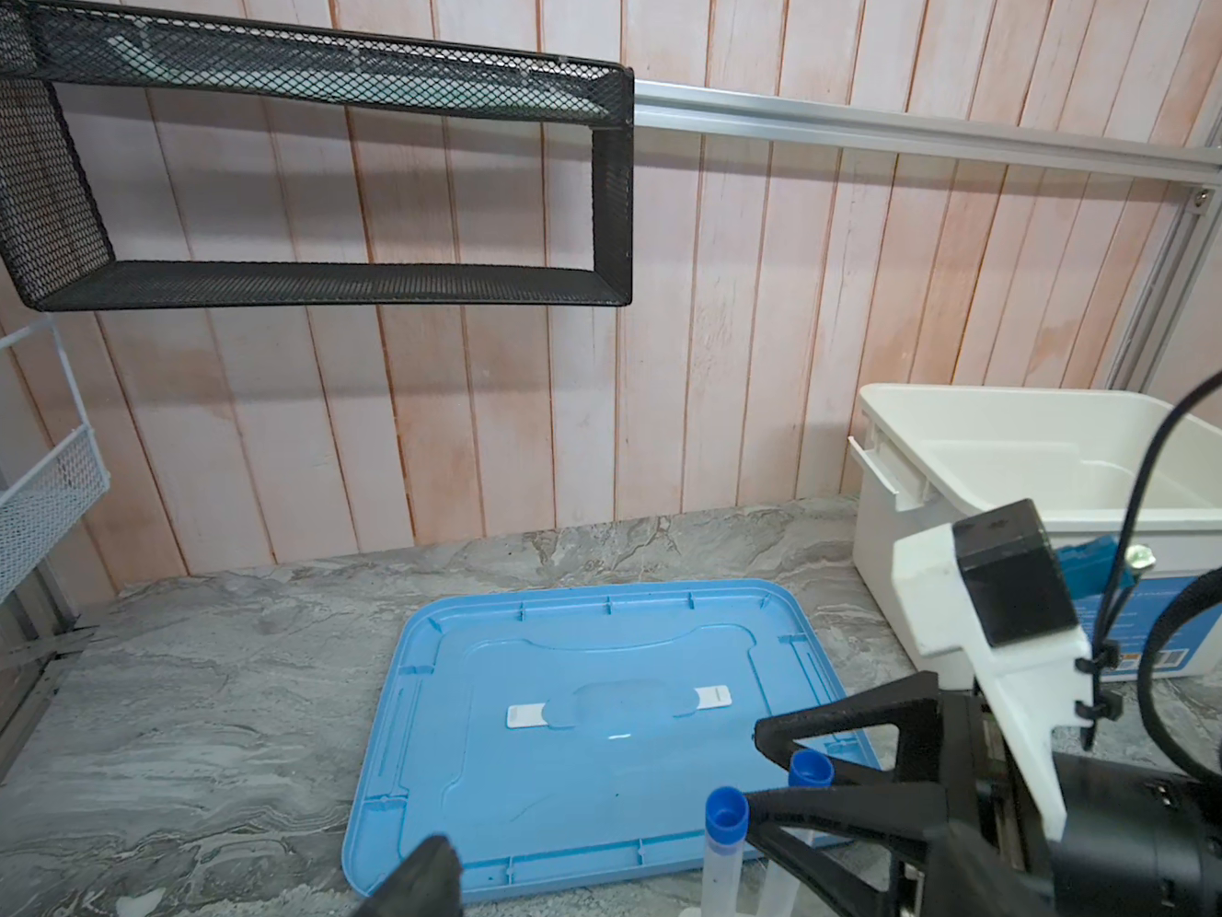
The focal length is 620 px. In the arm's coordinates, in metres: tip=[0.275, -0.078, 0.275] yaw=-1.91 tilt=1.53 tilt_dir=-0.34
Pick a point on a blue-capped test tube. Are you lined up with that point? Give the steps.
Blue-capped test tube: at (777, 915)
Going straight down, the gripper lands: below the image
Gap right in the image: about 0.048 m
Gap up in the image: about 0.099 m
Image right, in the arm's axes = (cos(yaw), sin(yaw)) = (cos(-1.91), sin(-1.91)) = (-0.333, -0.943)
Image up, in the arm's axes = (-sin(yaw), cos(yaw)) = (0.943, -0.333)
Move = gap right * image right + gap up * image up = 0.048 * (-0.333, -0.943) + 0.099 * (0.943, -0.333) = (0.077, -0.078) m
Target = tip + move = (0.275, -0.078) + (0.077, -0.078) = (0.352, -0.156) m
Distance to move = sqrt(0.077^2 + (-0.078)^2) = 0.110 m
Lined up (within 0.02 m)? 0.110 >= 0.02, so no
